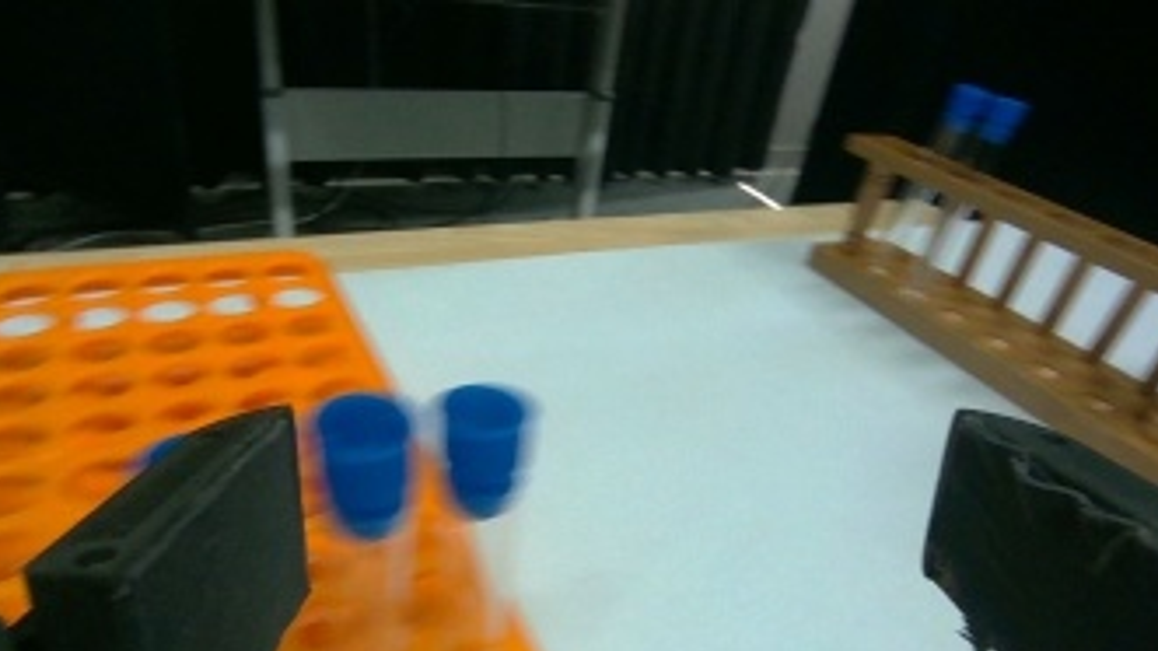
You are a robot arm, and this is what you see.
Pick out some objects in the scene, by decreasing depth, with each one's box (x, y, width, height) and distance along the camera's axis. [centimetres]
tube with blue cap: [882, 84, 112, 175], 41.4 cm
tube with blue cap: [913, 94, 116, 190], 39.4 cm

